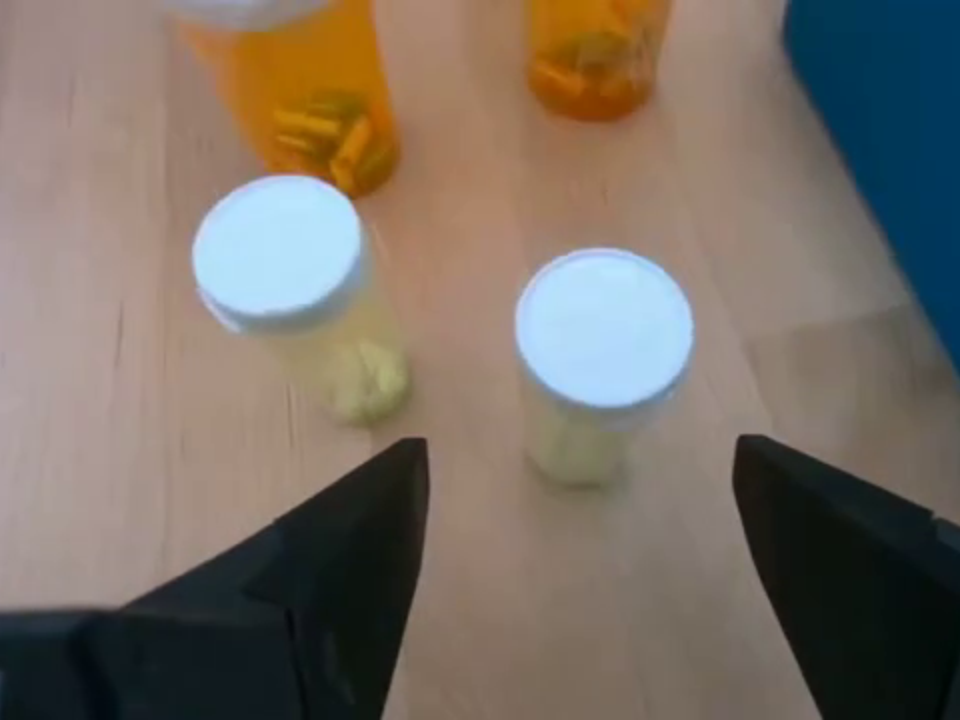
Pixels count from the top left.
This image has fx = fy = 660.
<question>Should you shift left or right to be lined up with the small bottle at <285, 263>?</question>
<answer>left</answer>
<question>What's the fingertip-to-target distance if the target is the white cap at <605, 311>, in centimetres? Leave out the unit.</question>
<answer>2.9</answer>
